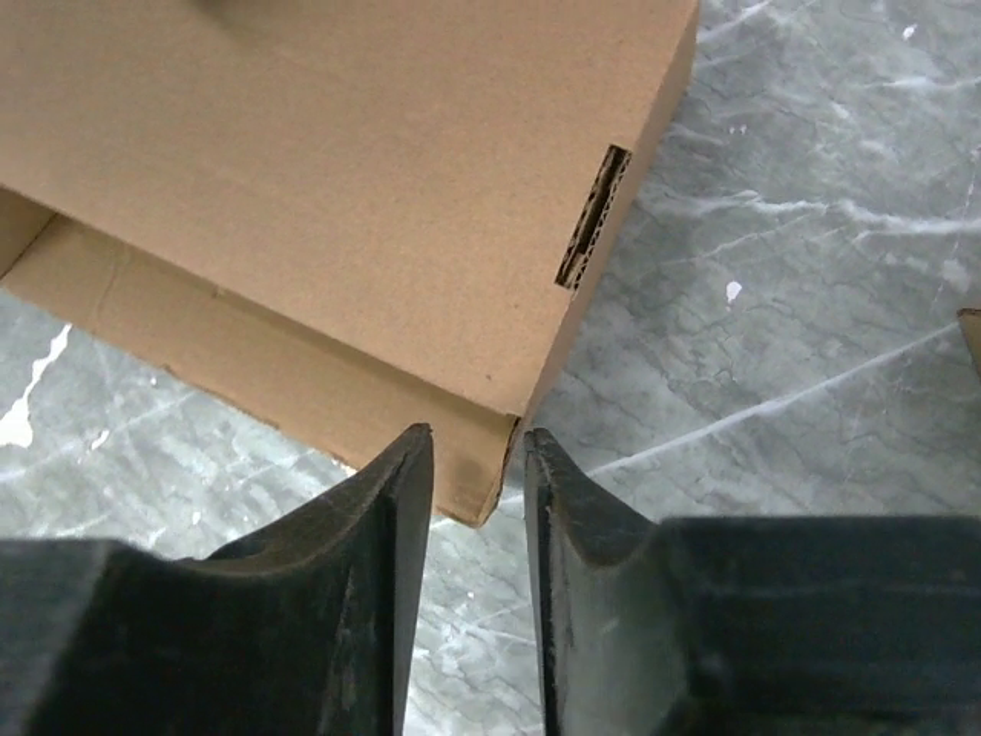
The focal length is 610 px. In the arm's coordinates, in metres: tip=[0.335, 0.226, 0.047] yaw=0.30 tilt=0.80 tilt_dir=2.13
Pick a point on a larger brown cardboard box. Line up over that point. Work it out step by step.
Larger brown cardboard box: at (334, 210)
Spot straight below the gripper: (509, 416)
Offset right in the image ~ -0.032 m
Offset up in the image ~ 0.052 m
Image right, in the arm's axes = (cos(yaw), sin(yaw)) = (cos(0.30), sin(0.30)) = (0.955, 0.296)
Image up, in the arm's axes = (-sin(yaw), cos(yaw)) = (-0.296, 0.955)
Move = offset right * image right + offset up * image up = -0.032 * (0.955, 0.296) + 0.052 * (-0.296, 0.955) = (-0.046, 0.040) m
Goal = tip + move = (0.335, 0.226) + (-0.046, 0.040) = (0.289, 0.266) m
Distance to move = sqrt((-0.046)**2 + 0.040**2) = 0.061 m
Lined up to begin with (within 0.02 m)? 0.061 >= 0.02, so no
